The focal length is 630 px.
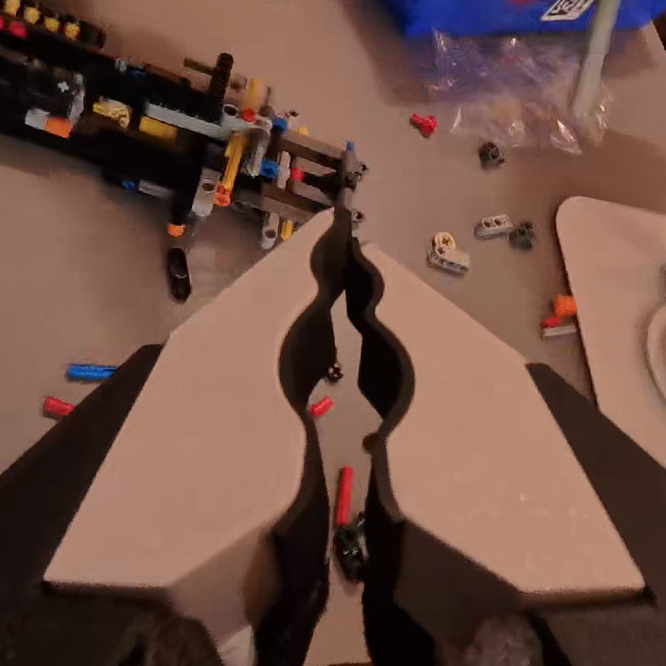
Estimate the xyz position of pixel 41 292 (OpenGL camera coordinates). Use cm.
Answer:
(-11.4, 1.7, -25.1)

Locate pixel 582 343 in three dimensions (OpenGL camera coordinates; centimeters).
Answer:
(14.0, -0.5, -35.0)

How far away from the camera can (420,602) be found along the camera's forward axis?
7.6 cm

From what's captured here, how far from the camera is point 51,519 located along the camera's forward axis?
0.072m

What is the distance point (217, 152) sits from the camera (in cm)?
29.0

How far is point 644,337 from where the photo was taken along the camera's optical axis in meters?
0.371

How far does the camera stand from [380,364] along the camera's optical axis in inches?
4.09

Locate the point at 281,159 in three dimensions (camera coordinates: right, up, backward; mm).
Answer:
(-25, 87, -308)

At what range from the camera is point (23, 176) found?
265 millimetres

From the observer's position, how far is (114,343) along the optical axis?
0.255 metres

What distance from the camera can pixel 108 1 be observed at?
0.313 m

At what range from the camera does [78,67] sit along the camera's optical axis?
26.4cm
